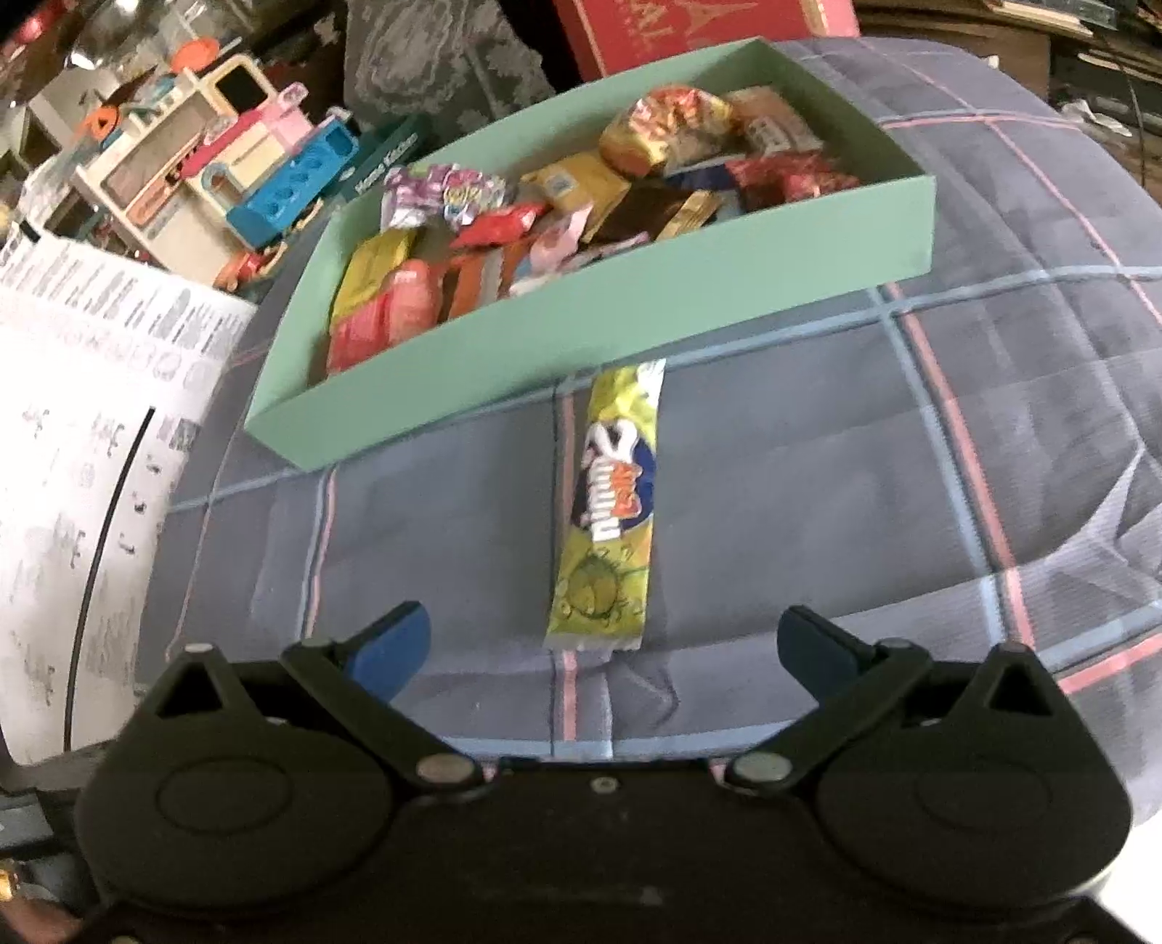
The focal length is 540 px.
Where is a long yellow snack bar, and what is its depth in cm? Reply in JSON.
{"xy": [603, 578], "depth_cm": 19.3}
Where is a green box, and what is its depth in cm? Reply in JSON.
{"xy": [797, 253], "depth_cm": 20.6}
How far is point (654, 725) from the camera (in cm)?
17.2
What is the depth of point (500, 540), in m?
0.232
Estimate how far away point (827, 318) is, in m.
0.223
